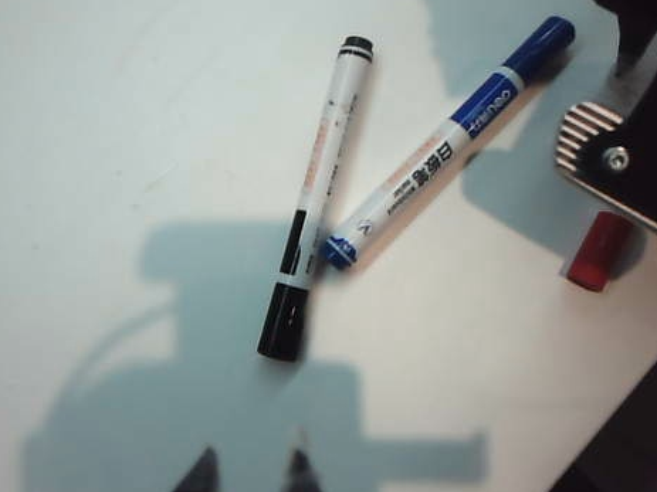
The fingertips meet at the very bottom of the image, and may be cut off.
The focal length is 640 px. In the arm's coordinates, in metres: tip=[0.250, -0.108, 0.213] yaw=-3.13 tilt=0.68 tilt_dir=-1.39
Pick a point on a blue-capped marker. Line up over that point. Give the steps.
Blue-capped marker: pixel (554, 34)
Where the gripper would land: (352, 376)
Gap right in the image ≈ 0.086 m
Gap up in the image ≈ 0.147 m
Image right, in the arm's axes = (cos(yaw), sin(yaw)) = (cos(-3.13), sin(-3.13)) = (-1.000, -0.012)
Image up, in the arm's axes = (-sin(yaw), cos(yaw)) = (0.012, -1.000)
Move = gap right × image right + gap up × image up = 0.086 × (-1.000, -0.012) + 0.147 × (0.012, -1.000) = (-0.084, -0.148) m
Target = tip + move = (0.250, -0.108) + (-0.084, -0.148) = (0.166, -0.256) m
Length of the move = √((-0.084)² + (-0.148)²) = 0.170 m
Lined up already (within 0.02 m)? 0.170 ≥ 0.02, so no
